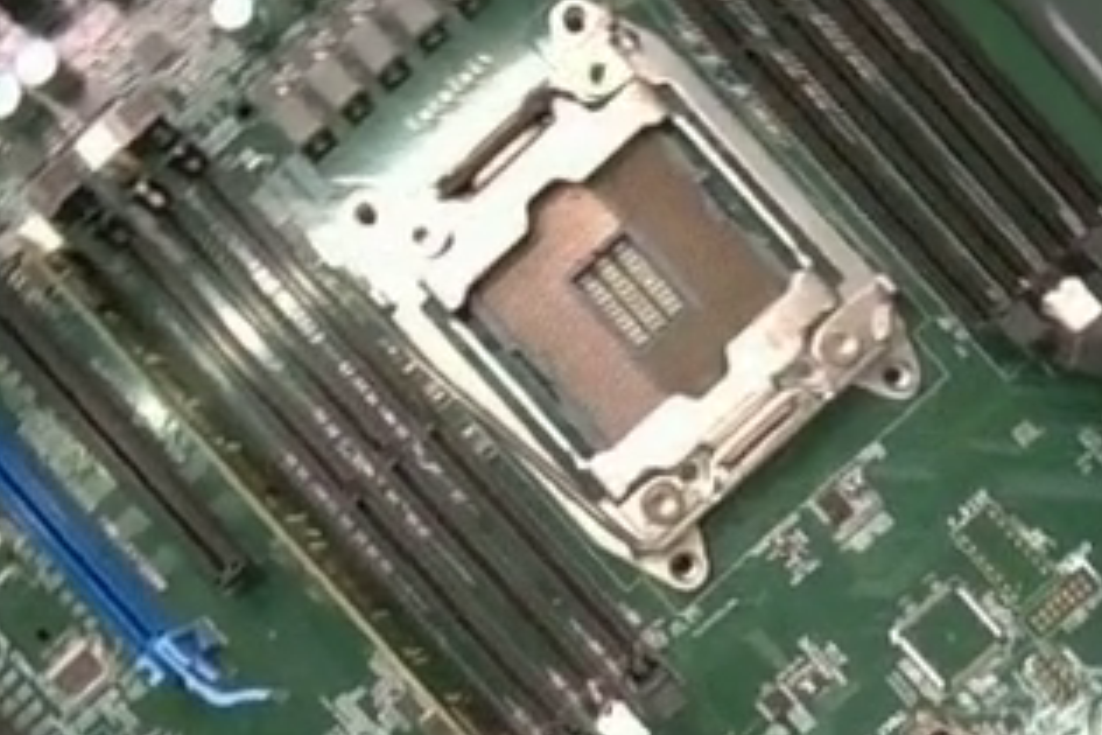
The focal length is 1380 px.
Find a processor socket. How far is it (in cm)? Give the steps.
Location: (620, 278)
Edges: (463, 111), (775, 446)
Size in the image = √((775 - 463)² + (446 - 111)²) = 458 px
True size ≈ 9.1 cm
Distance from the camera = focal length × true size / size in the image = 1380 × 9.1 / 458 = 27.4 cm
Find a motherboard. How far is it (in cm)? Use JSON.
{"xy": [386, 453], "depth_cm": 27.3}
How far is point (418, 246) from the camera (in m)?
0.27
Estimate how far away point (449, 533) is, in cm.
27.3
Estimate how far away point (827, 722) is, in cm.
27.6
